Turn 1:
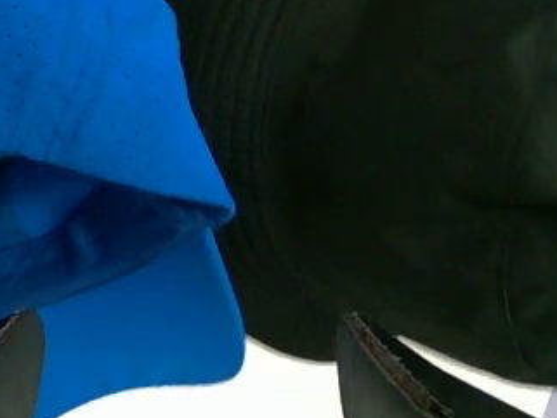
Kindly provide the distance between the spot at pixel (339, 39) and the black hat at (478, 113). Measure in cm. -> 5.1
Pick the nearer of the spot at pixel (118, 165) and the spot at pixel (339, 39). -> spot at pixel (118, 165)
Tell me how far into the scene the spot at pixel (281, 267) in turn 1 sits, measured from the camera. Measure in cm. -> 26.1
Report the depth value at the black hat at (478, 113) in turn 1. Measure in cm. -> 19.4
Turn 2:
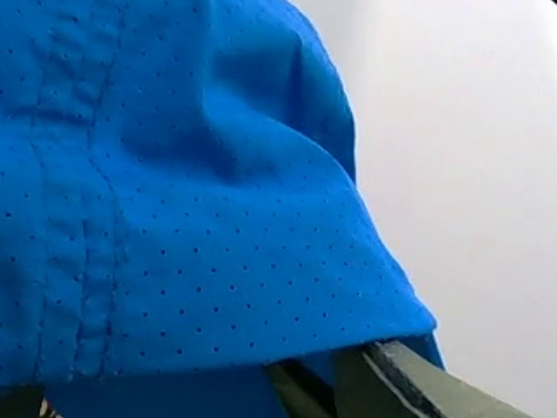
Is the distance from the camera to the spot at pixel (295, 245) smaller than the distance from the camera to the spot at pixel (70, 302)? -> no
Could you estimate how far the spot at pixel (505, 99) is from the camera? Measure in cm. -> 82.1
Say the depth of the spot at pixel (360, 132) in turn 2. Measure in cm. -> 83.2
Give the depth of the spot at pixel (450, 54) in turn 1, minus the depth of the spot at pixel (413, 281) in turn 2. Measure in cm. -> -63.5
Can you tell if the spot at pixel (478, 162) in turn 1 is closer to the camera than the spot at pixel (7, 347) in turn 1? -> no
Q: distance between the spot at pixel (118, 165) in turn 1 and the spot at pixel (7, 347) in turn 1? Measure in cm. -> 6.4
